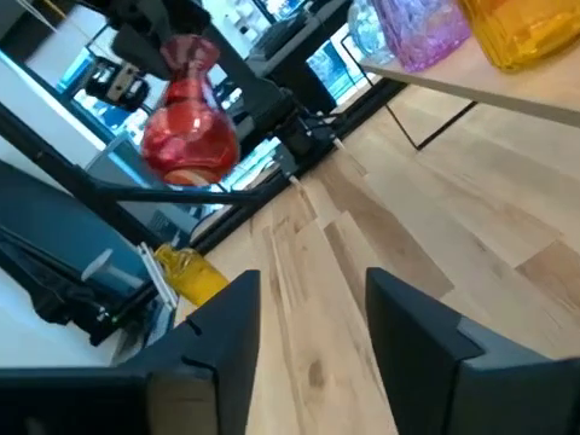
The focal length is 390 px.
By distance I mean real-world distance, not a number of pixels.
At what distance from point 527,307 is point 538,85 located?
16.2 centimetres

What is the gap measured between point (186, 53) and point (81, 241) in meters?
3.219

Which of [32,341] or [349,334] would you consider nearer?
[349,334]

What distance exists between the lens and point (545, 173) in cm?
36.5

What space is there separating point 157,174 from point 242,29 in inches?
123.76

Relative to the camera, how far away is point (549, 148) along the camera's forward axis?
384mm

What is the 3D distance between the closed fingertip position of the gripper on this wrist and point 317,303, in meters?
0.357

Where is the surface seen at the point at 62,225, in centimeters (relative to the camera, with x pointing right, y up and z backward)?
(-183.4, -6.3, -308.1)

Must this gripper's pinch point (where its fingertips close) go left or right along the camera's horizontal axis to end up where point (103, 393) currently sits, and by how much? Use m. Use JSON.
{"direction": "left", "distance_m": 0.024}

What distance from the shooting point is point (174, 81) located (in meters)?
0.280

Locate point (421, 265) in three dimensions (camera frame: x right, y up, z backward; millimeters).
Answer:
(128, -47, -388)

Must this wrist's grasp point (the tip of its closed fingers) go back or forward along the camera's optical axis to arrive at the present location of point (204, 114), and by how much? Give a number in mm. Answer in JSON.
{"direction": "forward", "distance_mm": 157}

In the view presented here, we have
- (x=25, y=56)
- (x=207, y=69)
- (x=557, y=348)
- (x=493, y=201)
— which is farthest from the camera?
(x=25, y=56)

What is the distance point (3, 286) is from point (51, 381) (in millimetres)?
3379

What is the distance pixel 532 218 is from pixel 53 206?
359.3cm

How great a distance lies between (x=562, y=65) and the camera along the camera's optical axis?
0.210m

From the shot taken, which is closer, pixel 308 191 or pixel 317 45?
pixel 308 191

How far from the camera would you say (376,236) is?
1.538 ft

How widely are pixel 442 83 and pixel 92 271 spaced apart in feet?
6.451

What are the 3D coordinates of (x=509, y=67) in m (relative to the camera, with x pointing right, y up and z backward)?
(0.130, 0.089, -0.235)

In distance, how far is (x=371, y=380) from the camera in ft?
1.094

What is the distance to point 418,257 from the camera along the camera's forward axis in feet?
1.308

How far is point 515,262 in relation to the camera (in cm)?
32.1

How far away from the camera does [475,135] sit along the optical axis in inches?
18.69

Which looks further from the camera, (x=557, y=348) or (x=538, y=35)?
(x=557, y=348)

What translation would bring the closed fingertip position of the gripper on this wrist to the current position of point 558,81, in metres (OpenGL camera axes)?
(0.130, 0.088, -0.093)

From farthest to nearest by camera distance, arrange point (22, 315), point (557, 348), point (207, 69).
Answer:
point (22, 315), point (207, 69), point (557, 348)
